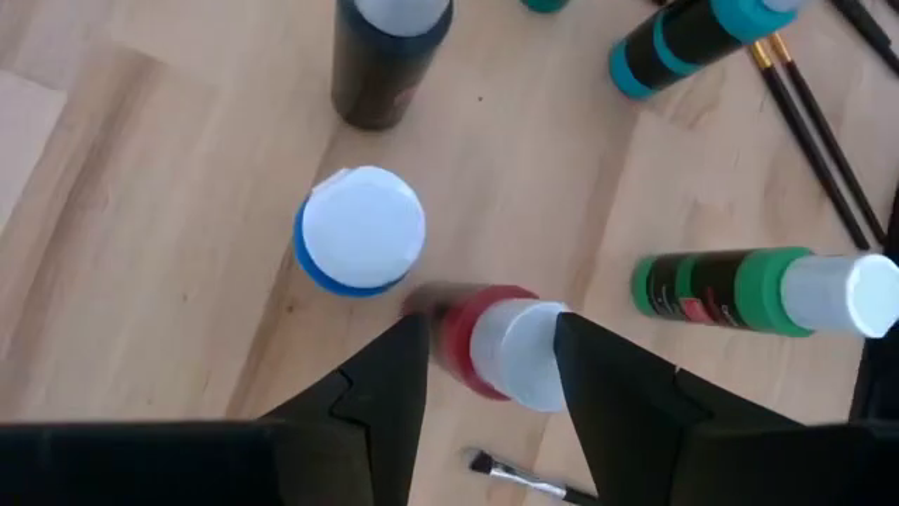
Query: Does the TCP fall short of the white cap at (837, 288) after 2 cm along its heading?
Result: Yes
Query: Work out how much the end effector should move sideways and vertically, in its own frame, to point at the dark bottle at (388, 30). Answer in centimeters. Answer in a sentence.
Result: The in-plane displacement from the gripper axis to the dark bottle at (388, 30) amounts to 2.7 cm left and 7.1 cm up.
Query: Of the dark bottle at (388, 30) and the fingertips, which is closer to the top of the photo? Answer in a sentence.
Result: The dark bottle at (388, 30) is nearer the top of the photo than the fingertips.
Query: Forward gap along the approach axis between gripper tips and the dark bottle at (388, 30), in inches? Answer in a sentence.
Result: Moving straight along its axis, the tool tip reaches the level of the dark bottle at (388, 30) after 1.4 in.
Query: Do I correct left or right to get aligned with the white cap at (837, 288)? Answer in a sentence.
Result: From the hand's current position, the white cap at (837, 288) is to the right.
